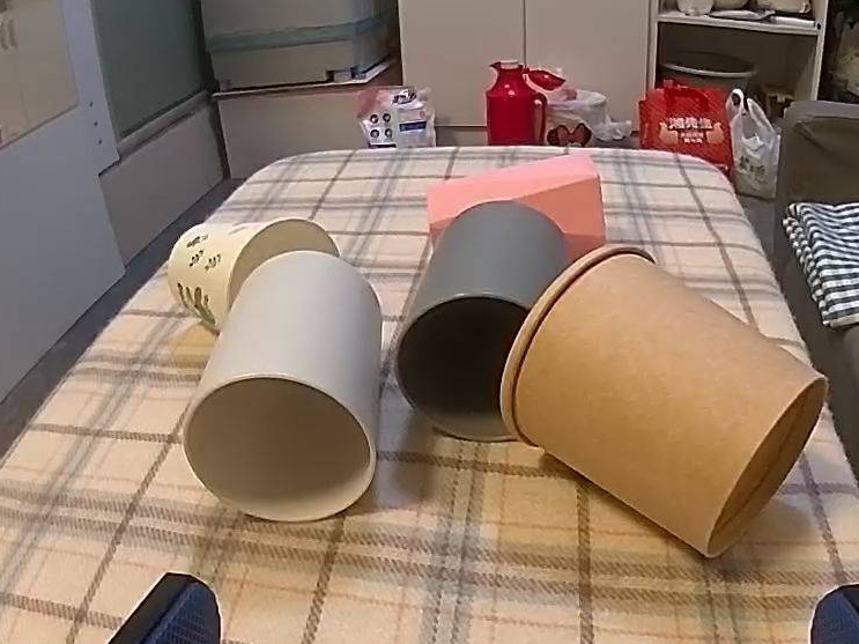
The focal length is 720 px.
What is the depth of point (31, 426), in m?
0.31
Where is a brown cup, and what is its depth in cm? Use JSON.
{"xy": [637, 380], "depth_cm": 22.3}
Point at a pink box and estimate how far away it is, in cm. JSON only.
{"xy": [561, 187], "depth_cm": 38.2}
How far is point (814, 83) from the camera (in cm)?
183.9
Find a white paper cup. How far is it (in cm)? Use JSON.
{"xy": [284, 407], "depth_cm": 26.8}
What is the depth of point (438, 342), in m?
0.29
